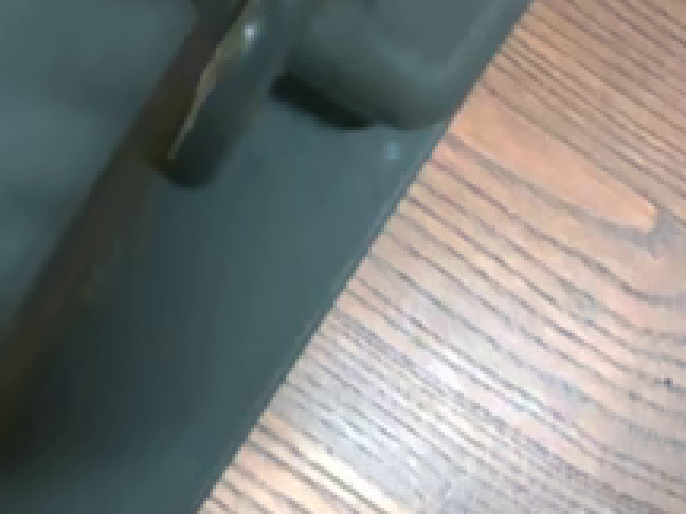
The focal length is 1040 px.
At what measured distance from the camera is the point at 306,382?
1.108 ft

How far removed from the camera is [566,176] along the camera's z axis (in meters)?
0.352

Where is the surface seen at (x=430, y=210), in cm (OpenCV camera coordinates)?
(2.6, -1.4, 34.5)

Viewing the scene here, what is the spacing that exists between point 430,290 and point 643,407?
7.6 cm

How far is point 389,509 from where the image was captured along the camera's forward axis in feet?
1.119

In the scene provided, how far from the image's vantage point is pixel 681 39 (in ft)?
1.178

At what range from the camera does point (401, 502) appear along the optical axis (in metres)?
0.342

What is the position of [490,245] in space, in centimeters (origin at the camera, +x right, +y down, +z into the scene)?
(4.4, -0.3, 34.8)

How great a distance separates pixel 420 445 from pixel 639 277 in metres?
0.086

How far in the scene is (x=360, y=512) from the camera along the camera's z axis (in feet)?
1.115

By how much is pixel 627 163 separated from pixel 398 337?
8.9 centimetres

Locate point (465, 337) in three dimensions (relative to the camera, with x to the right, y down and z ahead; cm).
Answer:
(3.7, 2.6, 34.6)

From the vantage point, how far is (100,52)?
303mm

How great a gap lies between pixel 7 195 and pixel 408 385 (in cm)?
14.1

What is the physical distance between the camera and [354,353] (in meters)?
0.341

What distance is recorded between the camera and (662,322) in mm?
356
